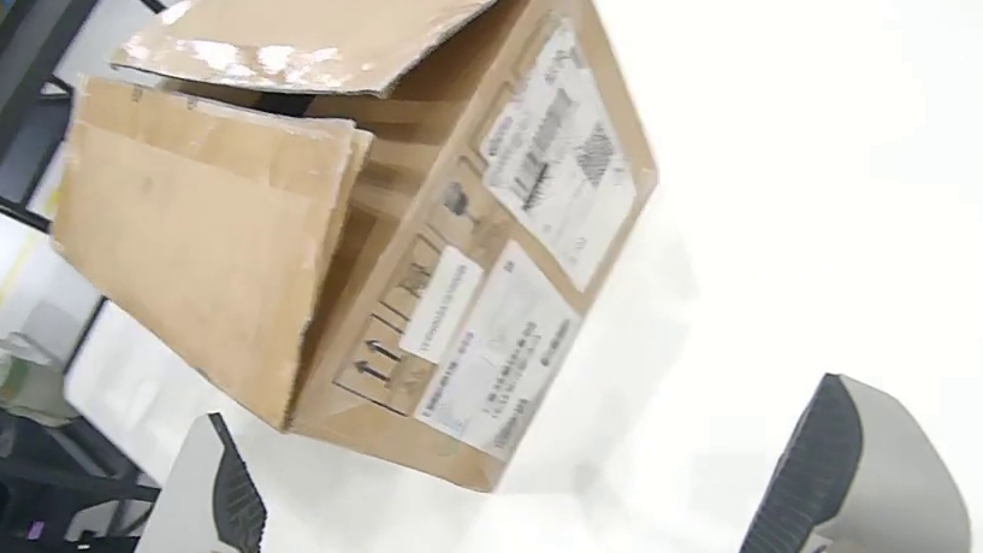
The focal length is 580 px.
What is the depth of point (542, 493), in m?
0.341
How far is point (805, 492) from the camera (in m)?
0.085
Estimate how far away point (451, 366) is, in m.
0.287
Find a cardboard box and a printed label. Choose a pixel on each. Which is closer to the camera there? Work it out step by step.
Cardboard box: pixel (380, 263), depth: about 23.2 cm
Printed label: pixel (557, 170), depth: about 29.4 cm
Compare the depths: 23.2 < 29.4
Closer: cardboard box
